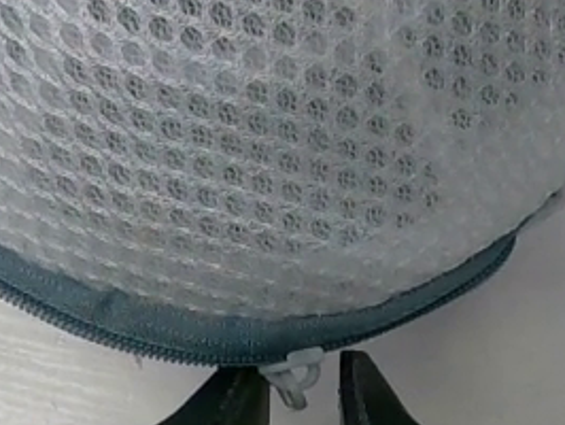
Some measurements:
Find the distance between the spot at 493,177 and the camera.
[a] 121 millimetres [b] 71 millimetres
a
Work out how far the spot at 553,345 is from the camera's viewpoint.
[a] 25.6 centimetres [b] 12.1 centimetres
a
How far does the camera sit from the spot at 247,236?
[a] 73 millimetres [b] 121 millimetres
b
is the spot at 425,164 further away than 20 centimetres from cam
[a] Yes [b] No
b
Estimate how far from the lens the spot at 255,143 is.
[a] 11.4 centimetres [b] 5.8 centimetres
a
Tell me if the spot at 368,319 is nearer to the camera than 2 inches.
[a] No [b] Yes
a
